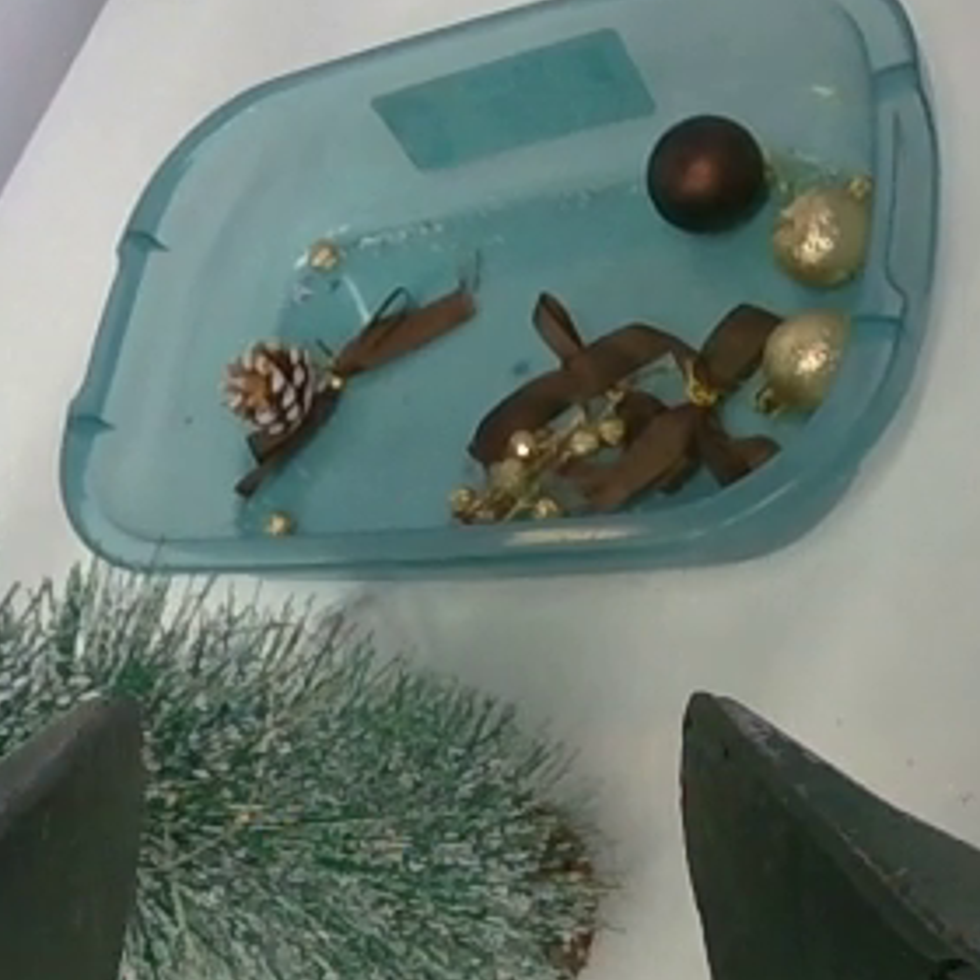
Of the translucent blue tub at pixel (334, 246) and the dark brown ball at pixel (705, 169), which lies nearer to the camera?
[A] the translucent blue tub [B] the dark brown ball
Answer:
[B]
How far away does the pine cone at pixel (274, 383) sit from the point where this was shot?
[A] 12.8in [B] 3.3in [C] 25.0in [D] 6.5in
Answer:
[C]
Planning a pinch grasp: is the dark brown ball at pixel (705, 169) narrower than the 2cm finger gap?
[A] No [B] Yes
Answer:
[A]
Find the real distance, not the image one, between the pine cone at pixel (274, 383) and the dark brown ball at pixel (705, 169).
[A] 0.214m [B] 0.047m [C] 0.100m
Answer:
[A]
